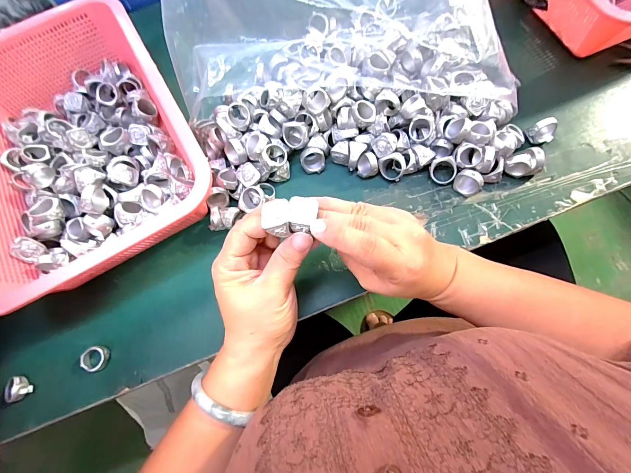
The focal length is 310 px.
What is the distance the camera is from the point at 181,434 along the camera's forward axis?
234mm

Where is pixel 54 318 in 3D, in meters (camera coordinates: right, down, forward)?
(-0.267, 0.084, 0.316)

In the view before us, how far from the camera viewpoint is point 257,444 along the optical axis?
0.639 feet

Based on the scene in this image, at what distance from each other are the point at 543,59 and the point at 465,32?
0.143m

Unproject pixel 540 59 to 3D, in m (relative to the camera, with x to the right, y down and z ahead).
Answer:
(0.270, -0.212, 0.371)

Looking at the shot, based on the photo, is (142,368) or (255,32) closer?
(142,368)

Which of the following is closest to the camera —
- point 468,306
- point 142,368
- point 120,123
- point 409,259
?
point 409,259

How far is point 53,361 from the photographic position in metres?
0.299

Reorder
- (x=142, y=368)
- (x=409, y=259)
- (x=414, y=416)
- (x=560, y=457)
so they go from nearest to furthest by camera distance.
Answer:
(x=560, y=457) → (x=414, y=416) → (x=409, y=259) → (x=142, y=368)

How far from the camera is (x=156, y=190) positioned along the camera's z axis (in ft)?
0.944

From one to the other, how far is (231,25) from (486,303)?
401 mm

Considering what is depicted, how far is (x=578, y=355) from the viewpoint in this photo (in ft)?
0.618

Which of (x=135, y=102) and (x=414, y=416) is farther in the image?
(x=135, y=102)

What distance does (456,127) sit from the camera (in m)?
0.320

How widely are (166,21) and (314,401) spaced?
37.4 centimetres

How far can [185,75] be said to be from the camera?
1.115ft

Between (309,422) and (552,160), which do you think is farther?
(552,160)

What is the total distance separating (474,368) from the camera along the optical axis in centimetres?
19.3

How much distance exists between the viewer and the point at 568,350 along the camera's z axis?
193 mm

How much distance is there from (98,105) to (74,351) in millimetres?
280

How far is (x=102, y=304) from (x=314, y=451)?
263mm

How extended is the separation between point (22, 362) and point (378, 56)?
1.546 ft

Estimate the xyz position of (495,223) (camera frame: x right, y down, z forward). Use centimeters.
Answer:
(18.5, -1.3, 31.8)
